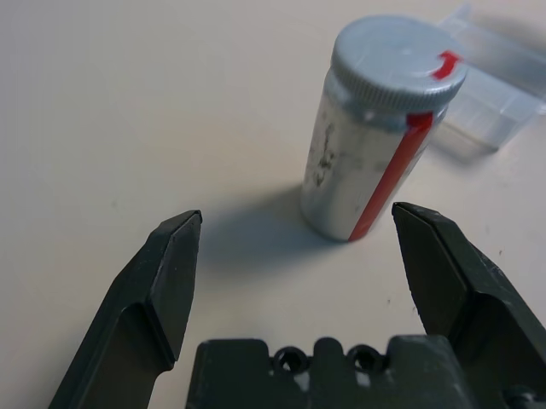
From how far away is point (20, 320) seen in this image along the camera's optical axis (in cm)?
18.3

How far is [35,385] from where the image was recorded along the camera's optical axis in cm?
16.8

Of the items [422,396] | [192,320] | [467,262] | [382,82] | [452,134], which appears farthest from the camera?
[452,134]

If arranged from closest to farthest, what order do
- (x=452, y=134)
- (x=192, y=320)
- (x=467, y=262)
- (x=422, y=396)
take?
(x=422, y=396)
(x=467, y=262)
(x=192, y=320)
(x=452, y=134)

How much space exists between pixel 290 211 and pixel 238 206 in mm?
36

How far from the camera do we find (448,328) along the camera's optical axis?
86 mm

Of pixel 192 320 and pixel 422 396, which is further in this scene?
pixel 192 320

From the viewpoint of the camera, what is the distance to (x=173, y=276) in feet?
0.306

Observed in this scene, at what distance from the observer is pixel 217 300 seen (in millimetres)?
196

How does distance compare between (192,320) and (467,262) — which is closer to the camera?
(467,262)

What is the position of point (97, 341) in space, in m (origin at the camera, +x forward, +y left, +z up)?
(0.068, 0.037, -0.027)

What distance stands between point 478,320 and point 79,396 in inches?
3.39

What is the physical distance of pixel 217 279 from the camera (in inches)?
7.97

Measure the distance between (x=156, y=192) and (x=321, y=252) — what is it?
0.392 ft

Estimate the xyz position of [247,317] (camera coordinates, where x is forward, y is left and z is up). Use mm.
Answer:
(192, 16, -63)

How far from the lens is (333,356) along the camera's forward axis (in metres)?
0.060

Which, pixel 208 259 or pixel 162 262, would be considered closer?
pixel 162 262

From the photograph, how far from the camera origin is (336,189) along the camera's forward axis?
172 mm

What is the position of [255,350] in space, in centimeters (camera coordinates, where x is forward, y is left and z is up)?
(6.2, 0.4, -2.7)

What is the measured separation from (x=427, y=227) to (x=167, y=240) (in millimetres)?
75

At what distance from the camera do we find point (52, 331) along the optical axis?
0.595ft

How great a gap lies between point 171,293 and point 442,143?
0.258 m

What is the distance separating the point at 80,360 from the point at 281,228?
0.165 metres
